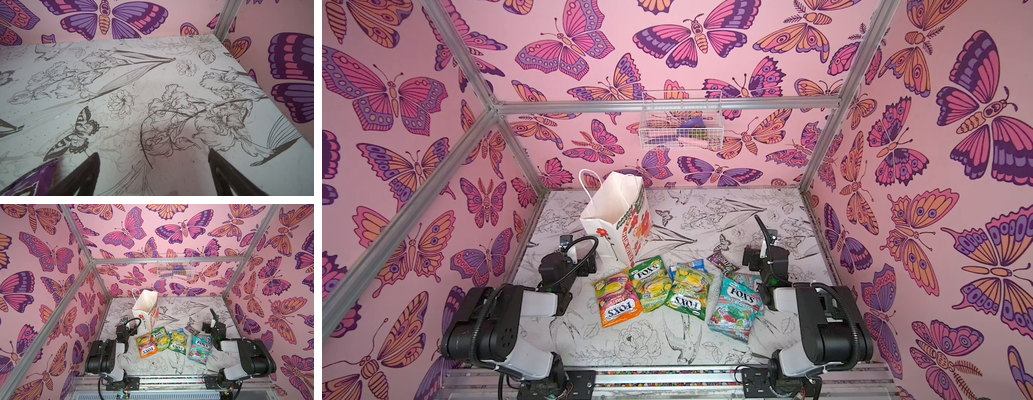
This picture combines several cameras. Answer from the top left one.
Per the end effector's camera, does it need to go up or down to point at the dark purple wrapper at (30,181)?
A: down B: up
A
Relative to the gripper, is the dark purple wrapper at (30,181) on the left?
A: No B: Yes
B
